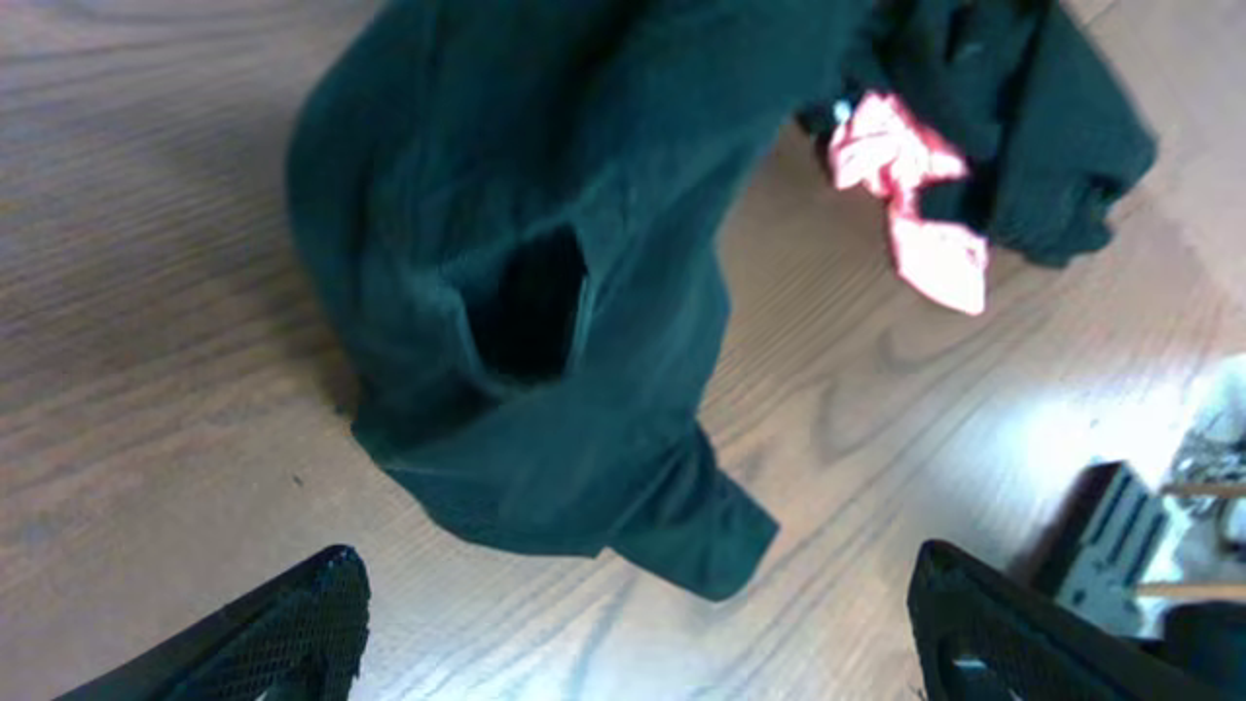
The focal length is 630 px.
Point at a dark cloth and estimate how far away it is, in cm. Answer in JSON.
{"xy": [993, 67], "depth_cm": 47.0}
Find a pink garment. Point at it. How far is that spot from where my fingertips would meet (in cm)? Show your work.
Where the fingertips would meet: at (621, 575), depth ≈ 9.5 cm
Pink garment: at (888, 154), depth ≈ 50.5 cm
Ahead = object depth − fingertip depth = 50.5 − 9.5 = 41.0 cm
Right of the fingertips ≈ 21.0 cm
Down from the fingertips ≈ -19.2 cm
Distance = √(ahead² + right² + down²) = √(41.0² + 21.0² + (-19.2)²) = 49.9 cm
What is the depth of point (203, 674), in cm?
6.0
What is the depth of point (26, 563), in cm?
25.7
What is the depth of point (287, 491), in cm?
29.9
